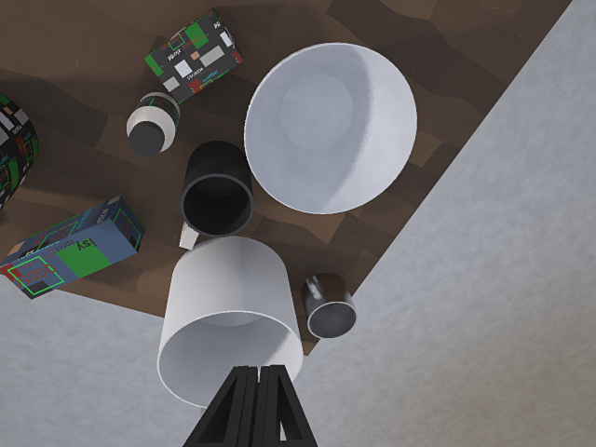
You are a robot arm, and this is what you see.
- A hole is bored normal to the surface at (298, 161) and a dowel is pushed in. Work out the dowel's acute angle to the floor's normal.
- 52°.
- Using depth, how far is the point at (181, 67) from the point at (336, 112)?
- 7.1 inches.
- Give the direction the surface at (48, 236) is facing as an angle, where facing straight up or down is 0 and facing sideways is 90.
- 90°.
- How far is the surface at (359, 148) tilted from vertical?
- 37°.
